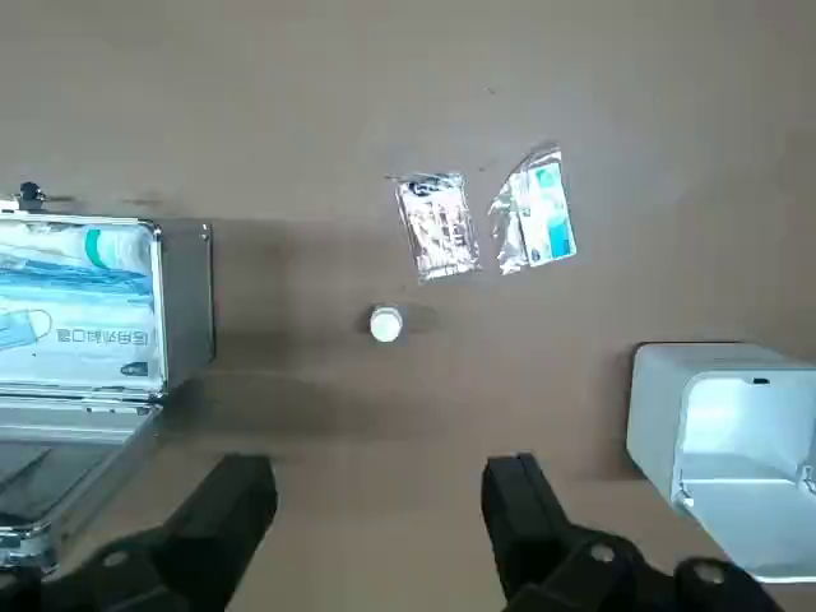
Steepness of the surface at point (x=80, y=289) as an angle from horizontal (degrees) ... 24
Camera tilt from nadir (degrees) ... 11
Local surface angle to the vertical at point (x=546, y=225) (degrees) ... 90
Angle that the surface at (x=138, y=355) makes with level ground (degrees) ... 3
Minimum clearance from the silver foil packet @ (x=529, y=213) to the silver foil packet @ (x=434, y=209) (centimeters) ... 1.8
